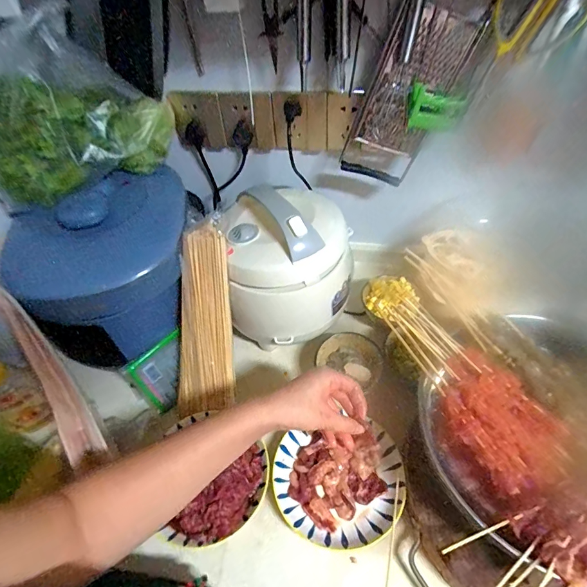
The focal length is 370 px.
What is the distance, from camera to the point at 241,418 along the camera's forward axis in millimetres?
406

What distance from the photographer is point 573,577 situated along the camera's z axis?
0.336 metres

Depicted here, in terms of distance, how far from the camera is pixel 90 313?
50.8cm

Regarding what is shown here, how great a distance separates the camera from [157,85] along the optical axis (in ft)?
1.782

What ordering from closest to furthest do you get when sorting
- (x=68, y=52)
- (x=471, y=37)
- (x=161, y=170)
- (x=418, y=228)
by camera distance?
1. (x=471, y=37)
2. (x=68, y=52)
3. (x=161, y=170)
4. (x=418, y=228)

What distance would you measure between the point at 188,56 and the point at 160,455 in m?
0.521

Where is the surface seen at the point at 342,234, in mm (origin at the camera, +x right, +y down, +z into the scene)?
(73, -87, 548)

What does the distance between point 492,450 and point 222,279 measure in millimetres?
408

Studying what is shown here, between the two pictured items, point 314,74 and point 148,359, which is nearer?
point 314,74

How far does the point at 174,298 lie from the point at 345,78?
0.393 m

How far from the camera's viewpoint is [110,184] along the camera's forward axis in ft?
1.958

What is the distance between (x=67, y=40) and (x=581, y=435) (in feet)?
2.712

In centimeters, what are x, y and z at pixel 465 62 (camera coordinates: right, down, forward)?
(22.0, -29.7, 47.6)

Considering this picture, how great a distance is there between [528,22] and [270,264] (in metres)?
0.410

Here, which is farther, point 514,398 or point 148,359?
point 148,359

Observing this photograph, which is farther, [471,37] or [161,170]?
[161,170]

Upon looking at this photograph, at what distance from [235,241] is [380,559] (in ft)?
1.489

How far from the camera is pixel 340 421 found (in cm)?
43.0

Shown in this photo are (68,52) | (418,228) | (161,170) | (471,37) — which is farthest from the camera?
(418,228)

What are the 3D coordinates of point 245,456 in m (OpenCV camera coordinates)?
(-0.068, 0.232, 0.528)

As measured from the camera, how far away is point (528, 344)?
0.502m

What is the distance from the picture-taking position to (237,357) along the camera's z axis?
0.668 meters

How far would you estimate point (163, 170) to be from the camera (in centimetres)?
63.3
